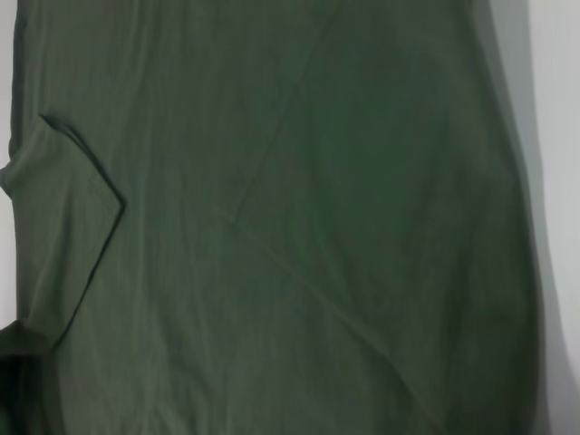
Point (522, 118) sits 0.200 m from the camera.
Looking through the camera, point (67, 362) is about 0.439 m away.
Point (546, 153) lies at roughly 0.193 m from the camera.
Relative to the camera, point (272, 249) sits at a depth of 0.285 m.
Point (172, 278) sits 0.349 m from the camera.
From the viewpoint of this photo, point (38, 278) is 0.487 m away.
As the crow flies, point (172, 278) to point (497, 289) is 0.212 m.
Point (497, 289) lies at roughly 0.200 m from the camera.
